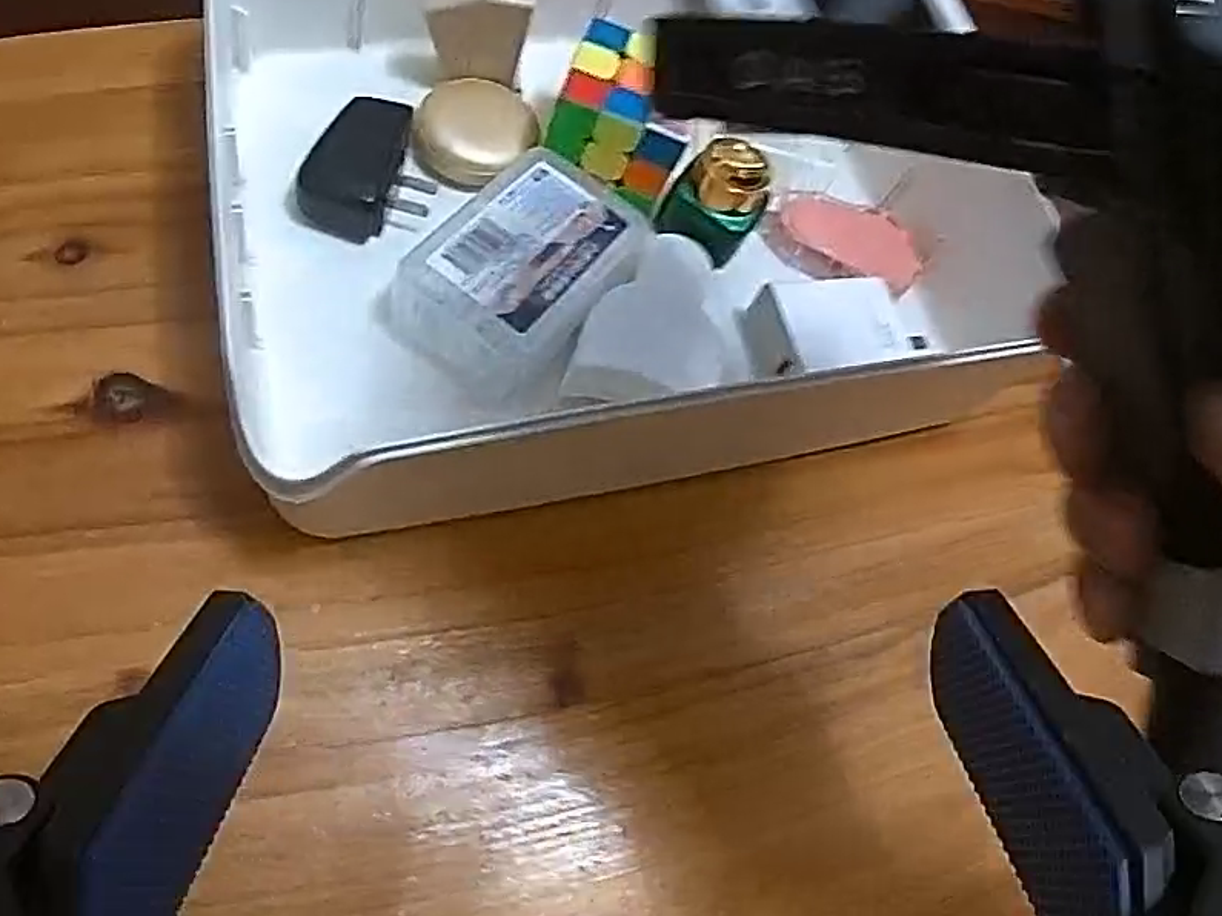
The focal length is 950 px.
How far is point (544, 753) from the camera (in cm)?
27.8
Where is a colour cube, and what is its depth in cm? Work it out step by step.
Position in the image: (606, 129)
Endpoints: (566, 75), (686, 143)
Size in the image = √((686 - 566)² + (143 - 75)²) = 138 px
Real size ≈ 5.3 cm
Depth = focal length · real size / size in the image = 950 · 5.3 / 138 = 36.5 cm
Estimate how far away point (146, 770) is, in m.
0.080
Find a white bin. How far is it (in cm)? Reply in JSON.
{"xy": [289, 289], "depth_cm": 33.3}
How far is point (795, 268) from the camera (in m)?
0.401
